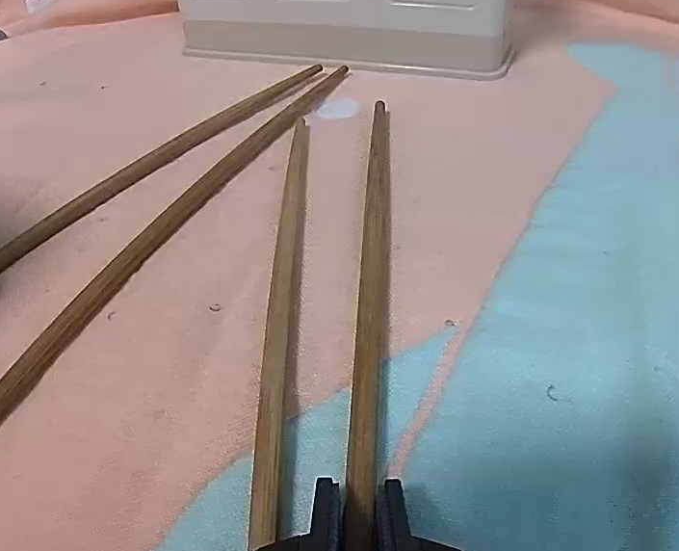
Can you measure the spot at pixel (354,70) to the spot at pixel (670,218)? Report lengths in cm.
~17.2 centimeters

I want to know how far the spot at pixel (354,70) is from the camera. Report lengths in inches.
~11.6 inches

